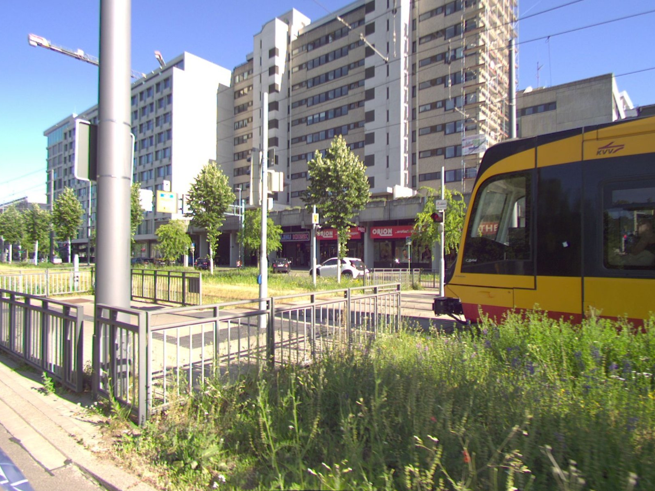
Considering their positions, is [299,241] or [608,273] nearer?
[608,273]

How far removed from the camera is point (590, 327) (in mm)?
5344

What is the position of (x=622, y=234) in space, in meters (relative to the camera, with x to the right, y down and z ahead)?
(3.96, -0.14, 5.67)

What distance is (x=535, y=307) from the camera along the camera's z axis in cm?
617

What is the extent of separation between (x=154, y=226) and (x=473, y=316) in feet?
203

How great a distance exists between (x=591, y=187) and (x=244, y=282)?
646 inches

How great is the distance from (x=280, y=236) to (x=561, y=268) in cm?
3738

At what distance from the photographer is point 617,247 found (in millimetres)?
5655

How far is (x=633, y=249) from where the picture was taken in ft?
18.6

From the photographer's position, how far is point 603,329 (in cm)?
529

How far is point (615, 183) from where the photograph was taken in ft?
18.8

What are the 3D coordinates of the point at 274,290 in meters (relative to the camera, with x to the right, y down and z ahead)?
(-2.32, 1.86, 17.43)

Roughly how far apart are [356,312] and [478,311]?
4.44 metres

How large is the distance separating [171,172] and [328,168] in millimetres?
52267

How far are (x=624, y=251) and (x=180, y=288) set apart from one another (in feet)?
55.3

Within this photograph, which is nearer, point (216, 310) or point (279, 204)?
point (216, 310)

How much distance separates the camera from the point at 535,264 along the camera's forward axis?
245 inches

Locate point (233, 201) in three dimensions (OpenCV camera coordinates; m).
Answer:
(-6.19, -2.80, 26.51)

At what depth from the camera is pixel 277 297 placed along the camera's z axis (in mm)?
13783

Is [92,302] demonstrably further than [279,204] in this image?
No

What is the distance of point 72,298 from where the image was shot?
13.7 m

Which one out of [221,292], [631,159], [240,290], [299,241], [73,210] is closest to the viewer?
[631,159]

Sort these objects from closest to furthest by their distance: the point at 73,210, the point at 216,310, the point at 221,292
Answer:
1. the point at 216,310
2. the point at 221,292
3. the point at 73,210
